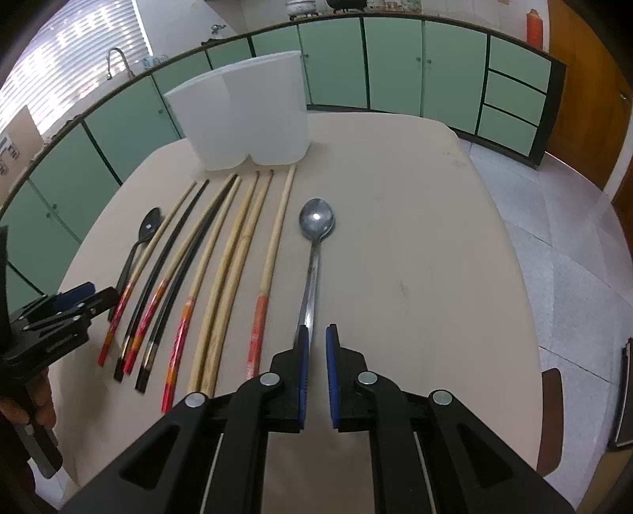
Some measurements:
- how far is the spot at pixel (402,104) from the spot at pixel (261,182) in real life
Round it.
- 148 centimeters
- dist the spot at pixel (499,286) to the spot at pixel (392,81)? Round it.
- 155 centimeters
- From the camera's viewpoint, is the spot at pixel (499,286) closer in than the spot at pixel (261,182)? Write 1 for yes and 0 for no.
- 1
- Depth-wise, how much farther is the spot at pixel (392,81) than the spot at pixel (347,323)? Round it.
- 96 centimeters
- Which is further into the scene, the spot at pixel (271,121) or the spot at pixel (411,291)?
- the spot at pixel (271,121)
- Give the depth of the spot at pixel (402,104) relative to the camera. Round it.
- 120 centimeters
